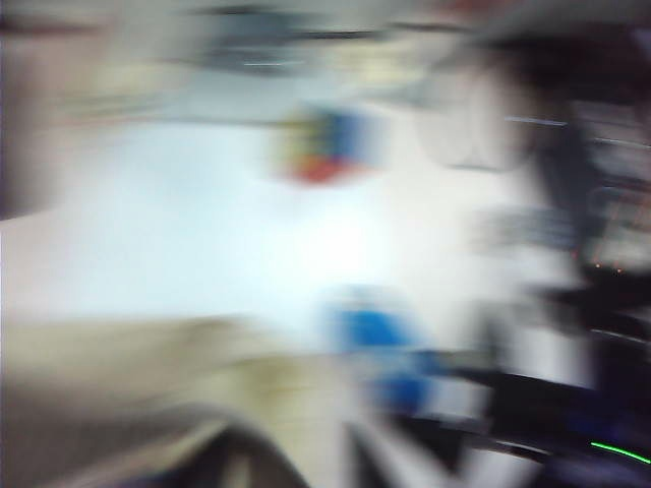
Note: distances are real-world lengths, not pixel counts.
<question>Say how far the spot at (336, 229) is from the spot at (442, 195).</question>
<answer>20.9 centimetres or so.</answer>
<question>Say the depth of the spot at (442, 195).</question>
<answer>Somewhere near 62.6 centimetres.</answer>
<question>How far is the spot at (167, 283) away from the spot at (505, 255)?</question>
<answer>They're about 51.0 centimetres apart.</answer>
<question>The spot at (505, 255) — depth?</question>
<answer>Somewhere near 69.1 centimetres.</answer>
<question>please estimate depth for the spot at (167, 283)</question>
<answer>It's roughly 35.6 centimetres from the lens.</answer>
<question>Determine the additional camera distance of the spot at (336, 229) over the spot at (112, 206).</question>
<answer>I'd say 14.0 centimetres.</answer>
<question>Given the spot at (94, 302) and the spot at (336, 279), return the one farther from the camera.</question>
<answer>That would be the spot at (336, 279).</answer>
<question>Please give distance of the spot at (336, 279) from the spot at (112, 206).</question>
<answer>Estimated: 21.7 centimetres.</answer>
